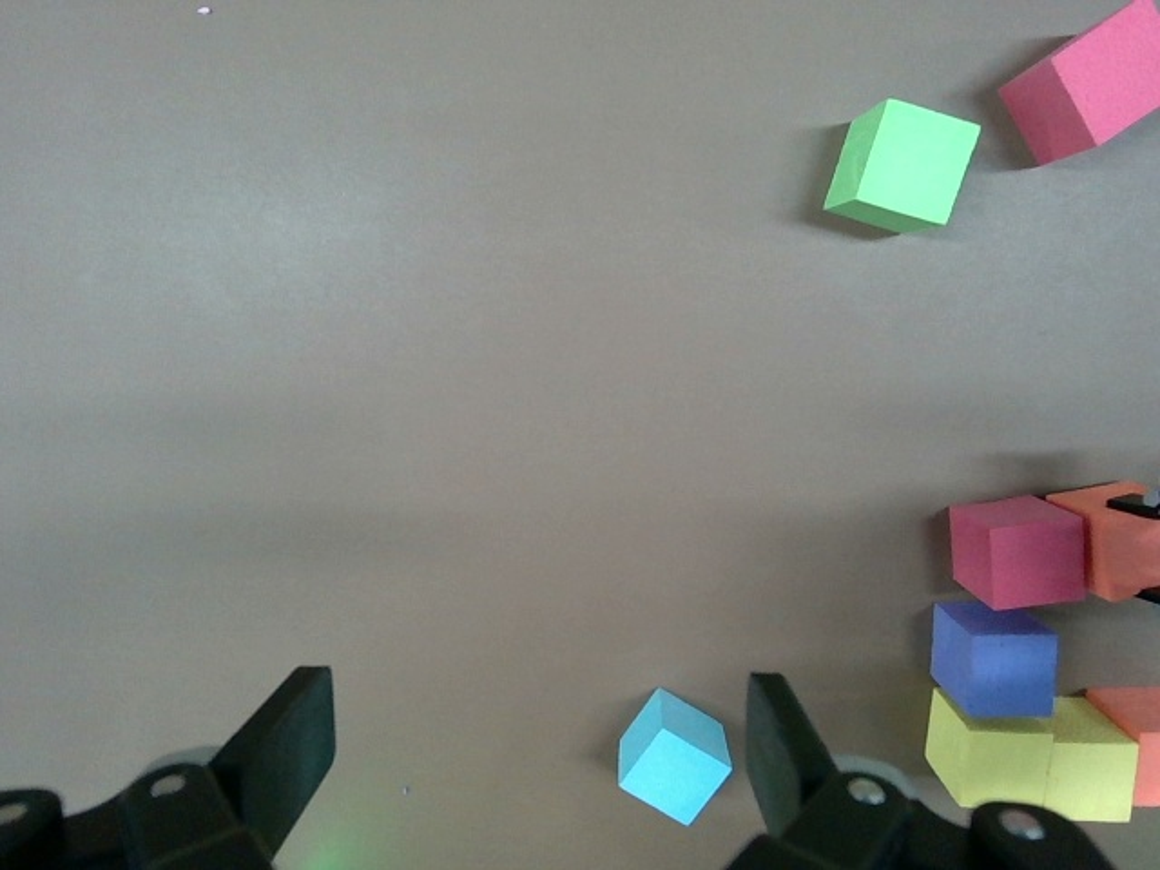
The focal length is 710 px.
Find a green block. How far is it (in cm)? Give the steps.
Position in the image: (908, 153)
Edge pixels: (843, 147), (960, 186)
Apparent size = √((960 - 843)² + (186 - 147)²) = 123 px
Physical size ≈ 7.8 cm
Distance from the camera = focal length × physical size / apparent size = 710 × 7.8 / 123 = 45.0 cm
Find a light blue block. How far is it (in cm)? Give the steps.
Position in the image: (675, 753)
Edge pixels: (630, 728), (719, 788)
Apparent size = √((719 - 630)² + (788 - 728)²) = 107 px
Physical size ≈ 7.8 cm
Distance from the camera = focal length × physical size / apparent size = 710 × 7.8 / 107 = 51.8 cm
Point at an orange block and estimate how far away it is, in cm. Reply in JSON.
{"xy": [1121, 539], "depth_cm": 44.7}
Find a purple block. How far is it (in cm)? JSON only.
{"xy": [997, 657], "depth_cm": 48.1}
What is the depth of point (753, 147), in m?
0.48
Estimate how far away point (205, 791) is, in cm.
10.7
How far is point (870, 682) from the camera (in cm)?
55.3
